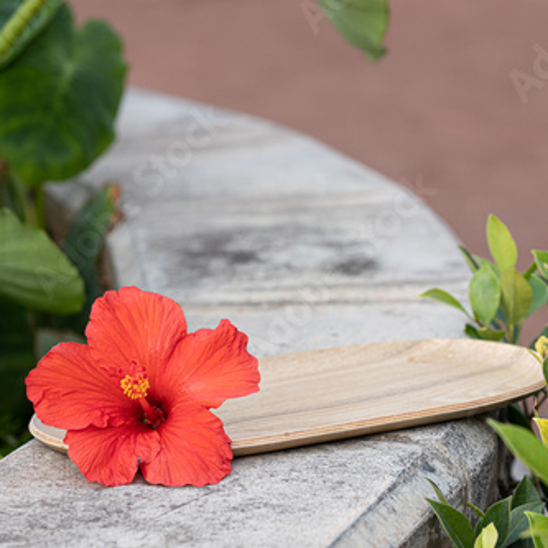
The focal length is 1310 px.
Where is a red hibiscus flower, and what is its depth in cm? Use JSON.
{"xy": [143, 392], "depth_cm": 68.3}
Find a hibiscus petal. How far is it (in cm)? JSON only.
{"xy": [76, 390], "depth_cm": 68.0}
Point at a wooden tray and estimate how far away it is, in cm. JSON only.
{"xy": [366, 394], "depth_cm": 74.5}
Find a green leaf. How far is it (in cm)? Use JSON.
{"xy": [535, 456], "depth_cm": 56.6}
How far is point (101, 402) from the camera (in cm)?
68.3
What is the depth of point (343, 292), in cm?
95.2
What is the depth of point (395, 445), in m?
0.715
